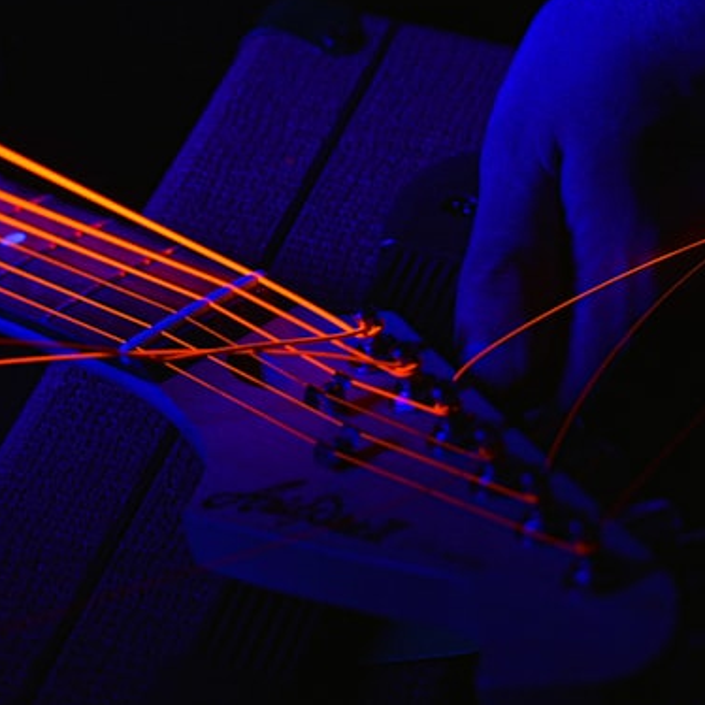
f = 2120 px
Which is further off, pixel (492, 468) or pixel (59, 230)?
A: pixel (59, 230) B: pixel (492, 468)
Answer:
A: pixel (59, 230)
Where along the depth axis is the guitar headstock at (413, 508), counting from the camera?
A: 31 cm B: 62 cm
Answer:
B: 62 cm
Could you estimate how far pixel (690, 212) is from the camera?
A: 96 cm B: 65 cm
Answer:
B: 65 cm
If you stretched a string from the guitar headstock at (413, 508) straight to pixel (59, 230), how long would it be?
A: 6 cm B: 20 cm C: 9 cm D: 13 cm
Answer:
B: 20 cm
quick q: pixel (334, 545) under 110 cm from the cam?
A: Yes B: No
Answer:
A: Yes
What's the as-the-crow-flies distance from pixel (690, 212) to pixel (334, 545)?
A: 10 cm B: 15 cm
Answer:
B: 15 cm
